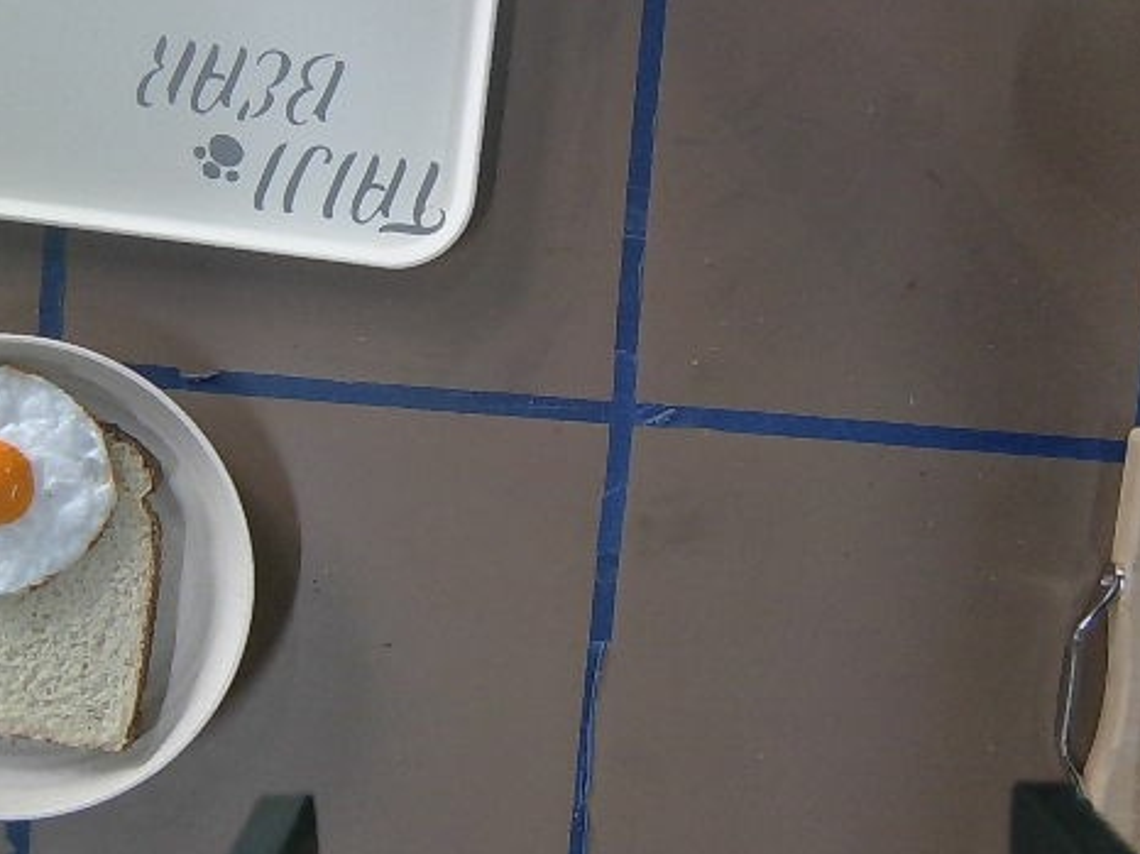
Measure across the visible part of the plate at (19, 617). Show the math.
Physical size ≈ 19.6 cm
Opposite edges: (19, 336), (19, 818)
Size in the image = 818 - 336 = 482 px
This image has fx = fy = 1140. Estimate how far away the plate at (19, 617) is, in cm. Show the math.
Depth = focal length * physical size / size in the image = 1140 * 19.6 / 482 = 46.4 cm
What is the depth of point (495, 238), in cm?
48.4
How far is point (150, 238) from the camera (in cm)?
47.6
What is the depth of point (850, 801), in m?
0.51
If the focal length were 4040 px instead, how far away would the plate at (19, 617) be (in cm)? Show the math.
Depth = focal length * physical size / size in the image = 4040 * 19.6 / 482 = 164.3 cm
